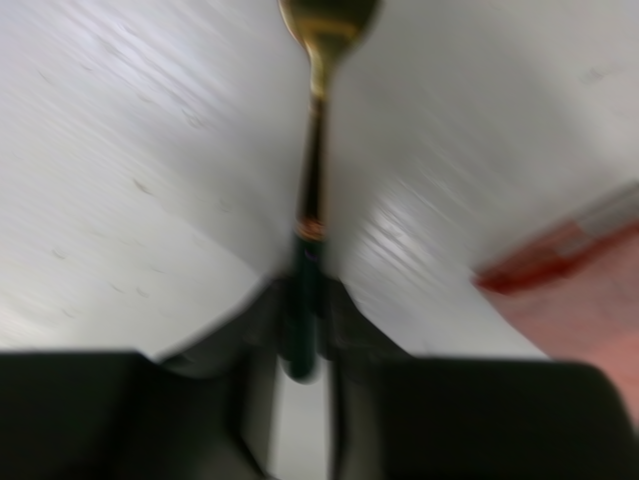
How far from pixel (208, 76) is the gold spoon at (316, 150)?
Estimated: 0.034 m.
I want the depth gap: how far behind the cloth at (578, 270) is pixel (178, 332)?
0.048 m behind.
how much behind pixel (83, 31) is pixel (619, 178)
Estimated 0.022 m.
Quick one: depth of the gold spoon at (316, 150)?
Around 0.111 m.
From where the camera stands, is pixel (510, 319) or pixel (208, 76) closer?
Pixel (208, 76) is closer.
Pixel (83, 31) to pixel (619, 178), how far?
Looks like 0.154 m.
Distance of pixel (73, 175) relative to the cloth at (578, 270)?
I get 0.162 m.
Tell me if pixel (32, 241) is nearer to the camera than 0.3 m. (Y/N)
Y
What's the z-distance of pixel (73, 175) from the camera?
Roughly 0.122 m.
